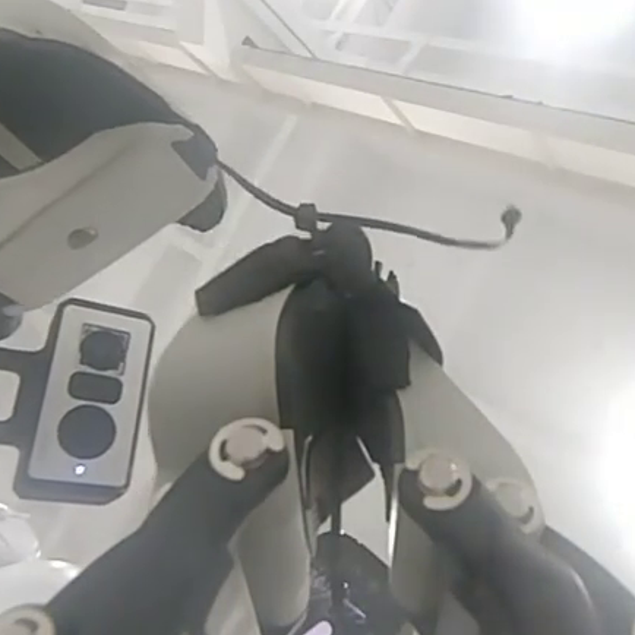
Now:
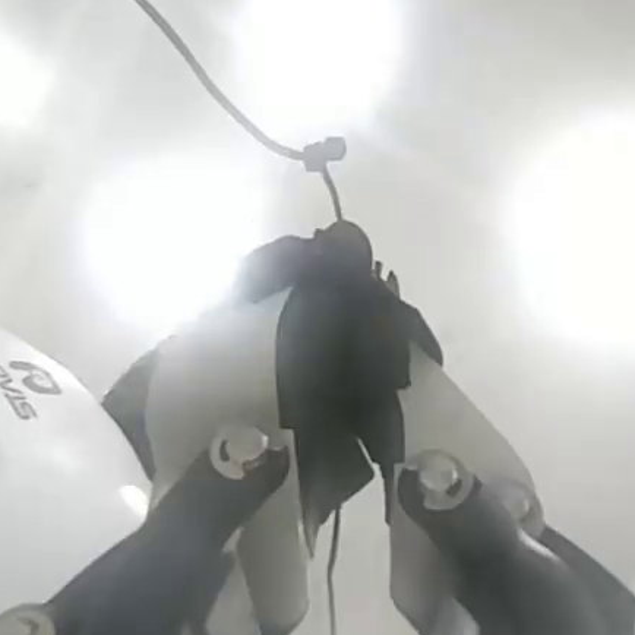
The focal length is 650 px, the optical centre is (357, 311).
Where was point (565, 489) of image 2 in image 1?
out of view
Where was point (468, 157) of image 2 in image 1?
[547, 409]
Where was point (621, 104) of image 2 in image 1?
out of view
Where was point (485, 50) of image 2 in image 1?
[547, 312]
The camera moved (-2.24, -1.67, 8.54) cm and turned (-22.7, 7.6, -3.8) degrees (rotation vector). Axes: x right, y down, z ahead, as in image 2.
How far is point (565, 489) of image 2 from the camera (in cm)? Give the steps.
Match in image 1: out of view, so can't triangulate
Estimated depth ≈ 248.2 cm
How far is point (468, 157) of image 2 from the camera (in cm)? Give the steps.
Match in image 1: (547, 409)
Lens distortion: small
Without the rotation = (547, 409) rotated by (22.7, -7.6, 3.8) degrees = (460, 158)
Parallax in x = 460 - 468 = -8 px, too small to triangulate
Estimated depth ≈ 255.0 cm
